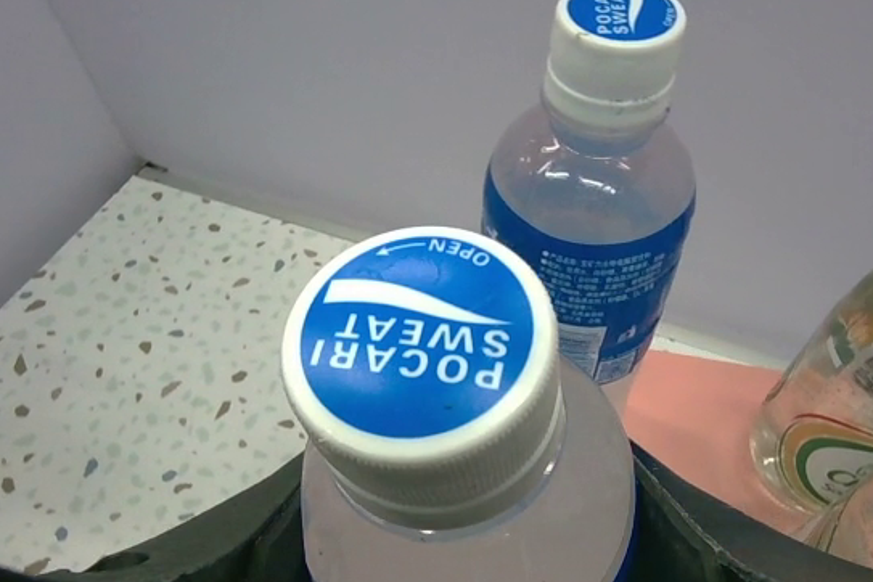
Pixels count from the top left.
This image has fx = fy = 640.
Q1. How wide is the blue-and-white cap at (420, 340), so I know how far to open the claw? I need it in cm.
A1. Probably around 2.7 centimetres.

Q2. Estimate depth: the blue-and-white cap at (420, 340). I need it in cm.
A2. It's about 6.5 centimetres away.

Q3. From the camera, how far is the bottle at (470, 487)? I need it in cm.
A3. 6.9 centimetres from the camera.

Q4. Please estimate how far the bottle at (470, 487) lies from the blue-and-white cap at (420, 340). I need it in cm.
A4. That's roughly 1.7 centimetres.

